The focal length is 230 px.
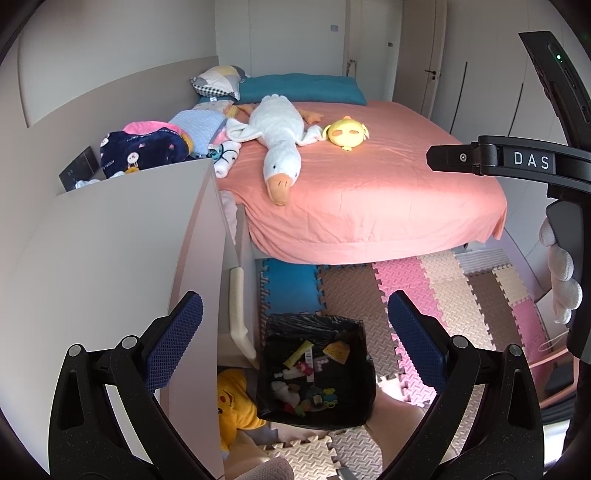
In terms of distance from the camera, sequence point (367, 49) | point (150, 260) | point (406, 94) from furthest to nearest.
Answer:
1. point (367, 49)
2. point (406, 94)
3. point (150, 260)

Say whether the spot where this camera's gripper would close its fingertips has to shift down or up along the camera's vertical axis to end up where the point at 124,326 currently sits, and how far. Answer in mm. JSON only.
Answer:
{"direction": "down", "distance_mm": 53}

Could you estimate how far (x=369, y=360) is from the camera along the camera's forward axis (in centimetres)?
58.7

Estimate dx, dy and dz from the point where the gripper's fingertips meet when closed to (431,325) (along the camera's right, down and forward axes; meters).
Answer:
(0.057, 0.003, -0.052)

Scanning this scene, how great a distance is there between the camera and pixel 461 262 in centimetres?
110.8

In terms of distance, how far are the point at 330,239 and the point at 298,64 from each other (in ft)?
8.123

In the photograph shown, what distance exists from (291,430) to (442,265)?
3.645ft

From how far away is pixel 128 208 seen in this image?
10.99 inches

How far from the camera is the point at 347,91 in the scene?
5.278 feet

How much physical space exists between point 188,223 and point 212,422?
0.265 m

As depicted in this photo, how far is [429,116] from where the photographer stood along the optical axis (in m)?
2.070

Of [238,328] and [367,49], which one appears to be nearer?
[238,328]

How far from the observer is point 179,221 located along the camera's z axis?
25.9 cm

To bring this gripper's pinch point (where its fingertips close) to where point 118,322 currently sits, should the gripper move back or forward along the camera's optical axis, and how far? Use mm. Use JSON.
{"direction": "forward", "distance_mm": 31}

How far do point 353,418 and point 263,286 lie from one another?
69.4 centimetres

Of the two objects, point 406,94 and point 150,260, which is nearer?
point 150,260

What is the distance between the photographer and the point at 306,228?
2.886ft

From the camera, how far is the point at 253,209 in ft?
2.586

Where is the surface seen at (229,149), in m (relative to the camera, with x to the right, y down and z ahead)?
(-0.276, -0.353, 0.861)

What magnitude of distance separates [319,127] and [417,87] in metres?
2.164

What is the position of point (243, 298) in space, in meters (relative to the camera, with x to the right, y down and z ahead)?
(-0.132, 0.156, 0.545)

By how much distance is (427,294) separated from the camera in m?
0.970

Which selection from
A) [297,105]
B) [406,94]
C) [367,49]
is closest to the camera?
[297,105]

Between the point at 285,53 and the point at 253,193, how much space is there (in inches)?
95.48

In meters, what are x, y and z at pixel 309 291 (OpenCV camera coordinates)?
(0.058, 0.254, 1.019)

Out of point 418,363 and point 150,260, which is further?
point 150,260

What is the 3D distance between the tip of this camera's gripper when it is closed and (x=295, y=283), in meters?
0.934
